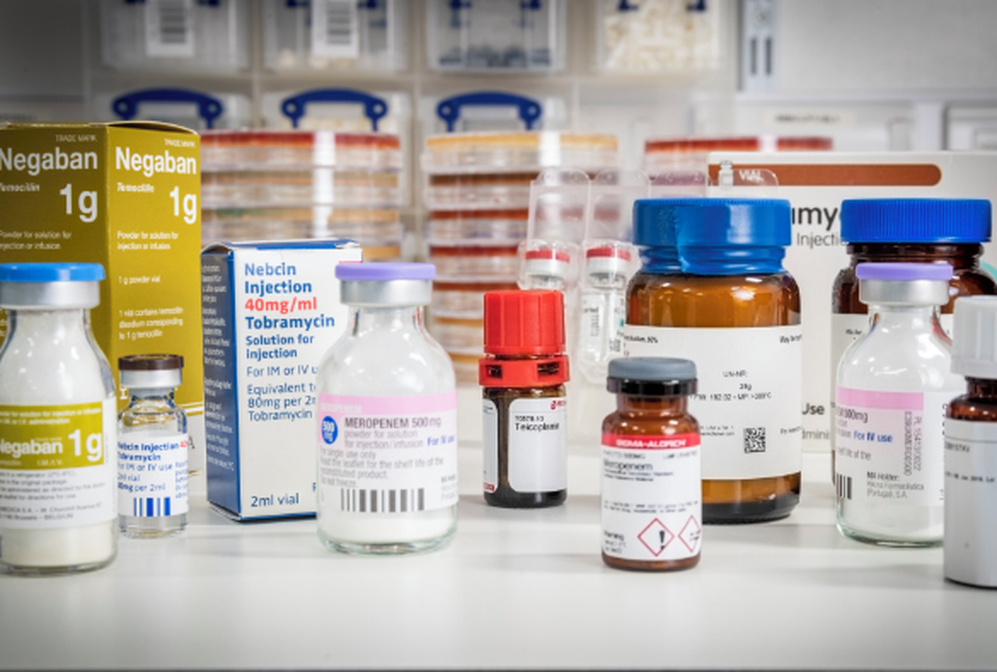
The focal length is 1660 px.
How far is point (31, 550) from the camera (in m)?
0.369
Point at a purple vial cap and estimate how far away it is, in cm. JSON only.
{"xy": [904, 272], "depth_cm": 38.1}
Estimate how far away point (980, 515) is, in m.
0.355
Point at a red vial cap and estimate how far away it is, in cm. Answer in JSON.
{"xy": [524, 323], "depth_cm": 43.0}
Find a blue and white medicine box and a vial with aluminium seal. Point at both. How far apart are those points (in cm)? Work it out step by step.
Blue and white medicine box: at (266, 370), depth ≈ 41.3 cm
Vial with aluminium seal: at (387, 420), depth ≈ 37.6 cm
Gap in the image plane ≈ 3.4 cm
Depth gap = 41.3 - 37.6 = 3.7 cm
Straight-line distance = √(gap in the image plane² + depth gap²) = √(3.4² + 3.7²) = 5.0 cm
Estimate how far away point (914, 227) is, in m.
0.402
